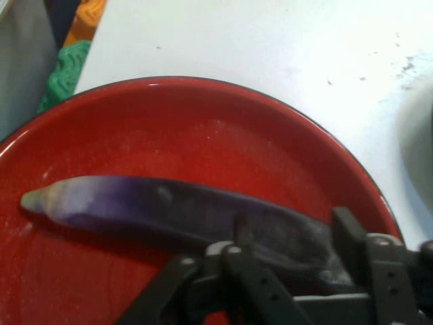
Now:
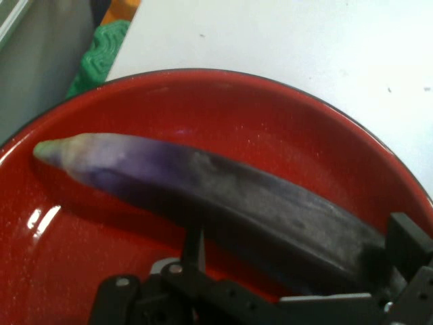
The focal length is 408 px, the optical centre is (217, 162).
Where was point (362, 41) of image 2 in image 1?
[304, 41]
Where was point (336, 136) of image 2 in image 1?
[285, 126]
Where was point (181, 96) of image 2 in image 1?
[144, 103]
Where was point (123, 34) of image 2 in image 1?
[86, 53]
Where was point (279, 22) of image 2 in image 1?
[229, 30]
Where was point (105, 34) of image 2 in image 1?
[69, 54]
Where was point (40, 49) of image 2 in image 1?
[6, 74]
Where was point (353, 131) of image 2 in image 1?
[298, 120]
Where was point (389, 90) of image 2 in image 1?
[329, 82]
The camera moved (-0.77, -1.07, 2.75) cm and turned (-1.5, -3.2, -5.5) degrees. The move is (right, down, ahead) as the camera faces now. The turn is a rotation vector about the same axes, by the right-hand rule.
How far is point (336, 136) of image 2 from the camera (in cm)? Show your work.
Match in image 1: (285, 126)
Lens distortion: small
With the camera's turn undone = (285, 126) rotated by (1.5, 3.2, 5.5) degrees = (313, 123)
Shift in x = 313 - 336 = -23 px
Pixels from centre = 313 - 217 = 96 px
Depth = (focal length * move right - pixels from centre * move ahead) / shift = (408 * (-0.77) - 96 * 2.75) / (-23) = (-314.16 - 264) / (-23) = -578.16 / (-23) = 25.1 cm
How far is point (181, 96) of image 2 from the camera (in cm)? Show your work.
Match in image 1: (144, 103)
Lens distortion: small
With the camera's turn undone = (144, 103) rotated by (1.5, 3.2, 5.5) degrees = (173, 87)
Shift in y = 87 - 96 = -9 px, too small to triangulate
Estimated depth ≈ 25.6 cm
